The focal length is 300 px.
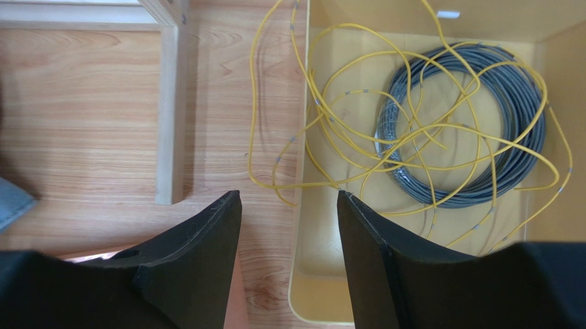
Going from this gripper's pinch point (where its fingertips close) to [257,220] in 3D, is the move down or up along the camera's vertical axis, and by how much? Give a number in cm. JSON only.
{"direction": "down", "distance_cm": 2.6}

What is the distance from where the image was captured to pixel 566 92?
199 mm

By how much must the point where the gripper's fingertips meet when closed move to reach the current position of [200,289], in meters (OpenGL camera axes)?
(-0.025, -0.019, 0.066)

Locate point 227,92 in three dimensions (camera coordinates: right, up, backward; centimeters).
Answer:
(-4.7, 5.4, -22.6)

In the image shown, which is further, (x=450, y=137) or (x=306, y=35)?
(x=450, y=137)

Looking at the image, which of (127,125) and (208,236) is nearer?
(208,236)

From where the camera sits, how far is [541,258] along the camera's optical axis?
33 millimetres

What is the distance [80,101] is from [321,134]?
0.187m

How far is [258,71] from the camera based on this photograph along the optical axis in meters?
0.226

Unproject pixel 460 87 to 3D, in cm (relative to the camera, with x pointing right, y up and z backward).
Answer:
(12.9, 5.7, -22.0)

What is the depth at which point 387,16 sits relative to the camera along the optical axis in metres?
0.199

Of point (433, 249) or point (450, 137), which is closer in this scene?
point (433, 249)

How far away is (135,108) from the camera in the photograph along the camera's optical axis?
8.90 inches

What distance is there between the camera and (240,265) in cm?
22.5

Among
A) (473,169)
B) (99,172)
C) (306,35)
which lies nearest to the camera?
(306,35)

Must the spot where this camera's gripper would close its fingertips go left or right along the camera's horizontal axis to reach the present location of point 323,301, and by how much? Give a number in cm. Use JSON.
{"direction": "right", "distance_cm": 2.3}

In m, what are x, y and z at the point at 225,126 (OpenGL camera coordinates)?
(-0.049, 0.028, -0.226)

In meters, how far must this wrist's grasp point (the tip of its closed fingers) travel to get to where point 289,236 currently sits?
0.085

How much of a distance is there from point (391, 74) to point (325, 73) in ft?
0.164

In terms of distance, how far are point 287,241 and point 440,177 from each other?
126 millimetres

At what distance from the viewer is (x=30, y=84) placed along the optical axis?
226 millimetres

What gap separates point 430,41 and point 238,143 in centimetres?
16.4

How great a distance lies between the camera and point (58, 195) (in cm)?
22.6

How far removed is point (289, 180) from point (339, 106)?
0.068 meters

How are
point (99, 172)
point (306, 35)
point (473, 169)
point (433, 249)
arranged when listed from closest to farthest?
point (433, 249) → point (306, 35) → point (473, 169) → point (99, 172)

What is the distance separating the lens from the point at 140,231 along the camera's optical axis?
226mm

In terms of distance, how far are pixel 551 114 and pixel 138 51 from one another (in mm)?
307
